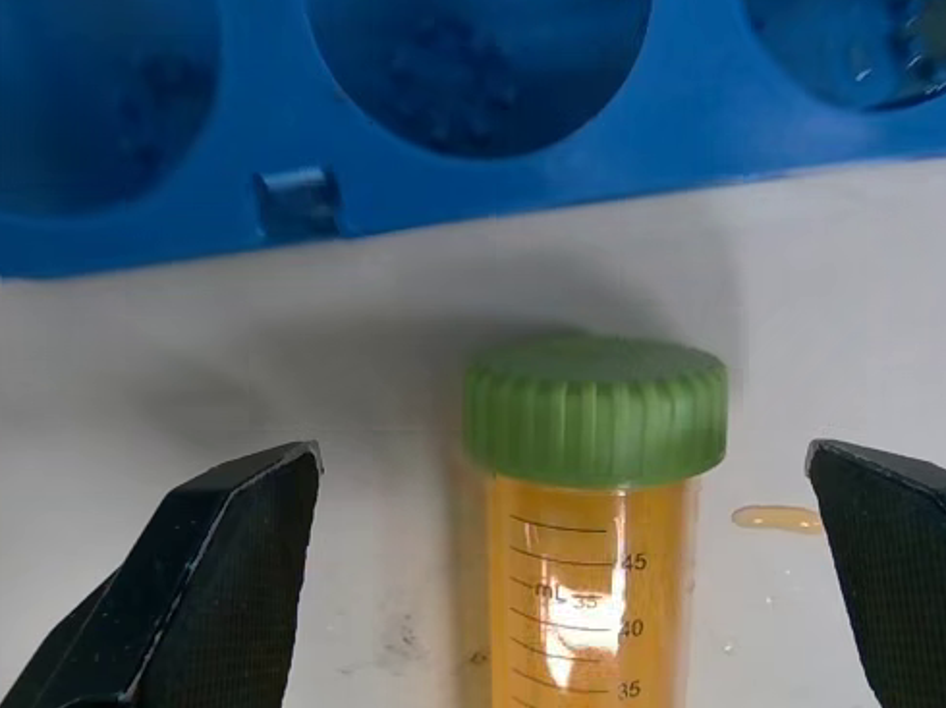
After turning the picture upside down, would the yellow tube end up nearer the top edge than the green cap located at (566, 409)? yes
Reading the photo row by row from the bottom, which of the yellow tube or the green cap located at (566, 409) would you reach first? the yellow tube
